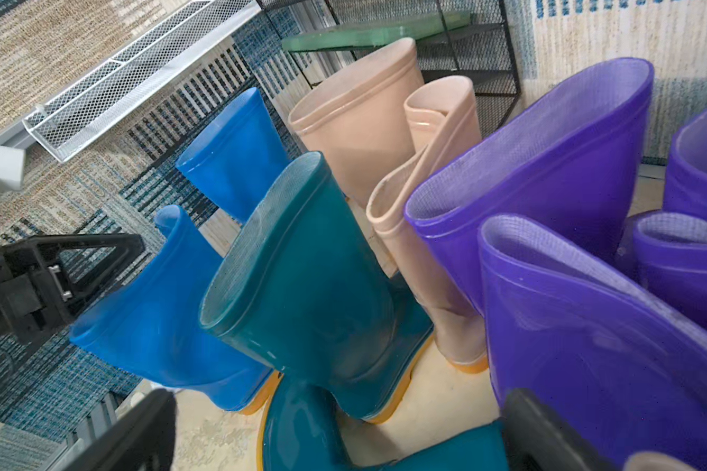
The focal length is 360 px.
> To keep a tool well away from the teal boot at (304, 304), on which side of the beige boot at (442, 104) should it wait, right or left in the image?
Right.
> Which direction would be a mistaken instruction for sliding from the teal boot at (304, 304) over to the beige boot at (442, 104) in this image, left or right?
Left.
